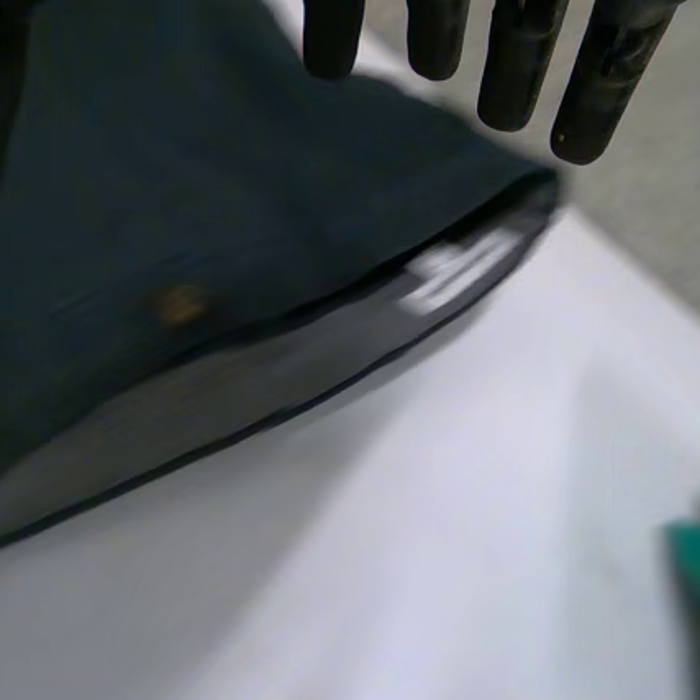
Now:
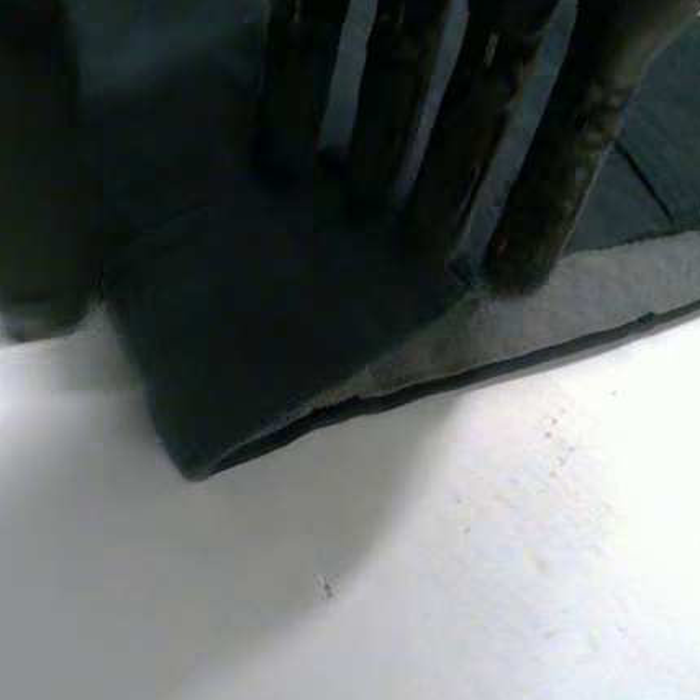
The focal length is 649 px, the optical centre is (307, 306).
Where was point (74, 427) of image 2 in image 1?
out of view
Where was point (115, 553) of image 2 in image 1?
out of view
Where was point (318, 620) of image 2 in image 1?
out of view
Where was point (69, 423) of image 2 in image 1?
out of view
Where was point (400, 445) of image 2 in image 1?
out of view
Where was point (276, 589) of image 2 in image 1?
out of view
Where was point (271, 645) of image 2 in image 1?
out of view
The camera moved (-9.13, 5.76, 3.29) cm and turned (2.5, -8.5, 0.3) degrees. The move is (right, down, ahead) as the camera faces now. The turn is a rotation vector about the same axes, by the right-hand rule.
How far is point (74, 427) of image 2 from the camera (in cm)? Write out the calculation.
Same point in image 1: out of view, so can't triangulate
Estimated depth ~ 12.6 cm
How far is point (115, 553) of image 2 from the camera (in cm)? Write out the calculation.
Same point in image 1: out of view, so can't triangulate
Estimated depth ~ 11.2 cm
